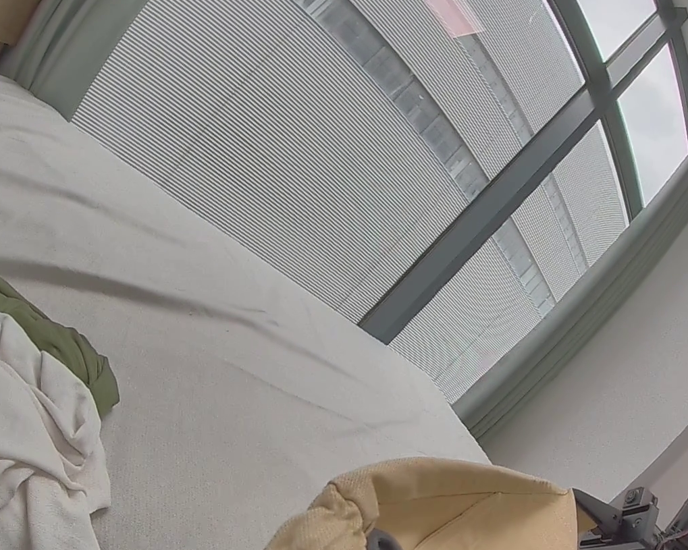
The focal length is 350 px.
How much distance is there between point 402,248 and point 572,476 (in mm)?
1542

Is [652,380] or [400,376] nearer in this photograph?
[400,376]

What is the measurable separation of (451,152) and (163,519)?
1.462m

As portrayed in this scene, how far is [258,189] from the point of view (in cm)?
115.8

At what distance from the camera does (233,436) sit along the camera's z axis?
333mm

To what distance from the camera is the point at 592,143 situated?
1481 mm

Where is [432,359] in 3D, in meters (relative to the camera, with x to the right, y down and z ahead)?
(0.433, 0.400, 1.634)

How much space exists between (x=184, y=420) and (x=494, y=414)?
6.269ft

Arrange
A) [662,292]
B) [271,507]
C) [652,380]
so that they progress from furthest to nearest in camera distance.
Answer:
[662,292]
[652,380]
[271,507]

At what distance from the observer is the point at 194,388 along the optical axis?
353 millimetres

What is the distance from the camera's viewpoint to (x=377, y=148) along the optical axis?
1.256 metres

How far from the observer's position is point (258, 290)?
2.618ft

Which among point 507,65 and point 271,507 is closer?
point 271,507

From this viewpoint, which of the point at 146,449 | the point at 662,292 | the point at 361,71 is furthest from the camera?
the point at 662,292

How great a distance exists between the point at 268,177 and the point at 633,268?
204.5cm

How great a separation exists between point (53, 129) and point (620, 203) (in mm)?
2448

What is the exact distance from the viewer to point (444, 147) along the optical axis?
1.349 m

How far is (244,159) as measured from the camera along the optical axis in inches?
43.50

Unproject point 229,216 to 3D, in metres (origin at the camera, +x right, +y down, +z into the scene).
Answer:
(-0.378, -0.201, 1.148)

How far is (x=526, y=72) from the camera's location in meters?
1.326

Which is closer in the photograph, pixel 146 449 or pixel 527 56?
pixel 146 449

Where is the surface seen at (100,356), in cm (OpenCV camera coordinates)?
(-21.5, 6.3, 26.5)

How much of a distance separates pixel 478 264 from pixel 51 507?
1.584 meters
